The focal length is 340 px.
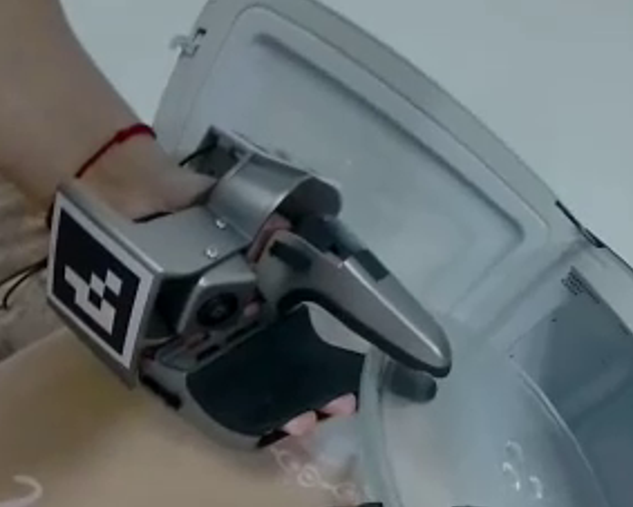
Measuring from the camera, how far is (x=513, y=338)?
28.7 cm

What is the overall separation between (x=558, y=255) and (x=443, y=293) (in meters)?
0.110

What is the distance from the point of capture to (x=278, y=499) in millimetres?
194

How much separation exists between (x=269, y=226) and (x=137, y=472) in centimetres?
16.3

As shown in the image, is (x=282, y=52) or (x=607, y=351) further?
(x=607, y=351)

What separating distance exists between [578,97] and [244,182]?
0.641m

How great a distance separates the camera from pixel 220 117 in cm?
27.5

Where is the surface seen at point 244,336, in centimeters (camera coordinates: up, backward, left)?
(-4.0, -17.1, 3.7)

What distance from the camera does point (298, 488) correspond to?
205mm

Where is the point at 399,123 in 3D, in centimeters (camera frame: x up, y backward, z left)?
(9.6, -24.3, -5.6)

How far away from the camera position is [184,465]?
190 mm

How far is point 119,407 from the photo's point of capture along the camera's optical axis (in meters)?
0.204

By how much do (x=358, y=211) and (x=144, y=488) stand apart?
249 mm

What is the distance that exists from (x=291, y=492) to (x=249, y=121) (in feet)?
0.903

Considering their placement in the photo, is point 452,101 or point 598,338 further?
point 598,338

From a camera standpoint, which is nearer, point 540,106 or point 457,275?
point 457,275

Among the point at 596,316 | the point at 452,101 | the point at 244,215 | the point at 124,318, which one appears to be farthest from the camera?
the point at 596,316

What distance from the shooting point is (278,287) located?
171 mm

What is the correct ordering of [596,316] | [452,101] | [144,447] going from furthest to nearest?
[596,316], [452,101], [144,447]

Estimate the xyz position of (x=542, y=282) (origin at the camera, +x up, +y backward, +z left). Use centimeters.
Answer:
(-1.8, -25.8, -19.9)

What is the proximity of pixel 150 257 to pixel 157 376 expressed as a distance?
0.181 ft

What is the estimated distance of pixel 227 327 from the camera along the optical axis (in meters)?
0.146

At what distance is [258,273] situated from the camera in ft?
0.570
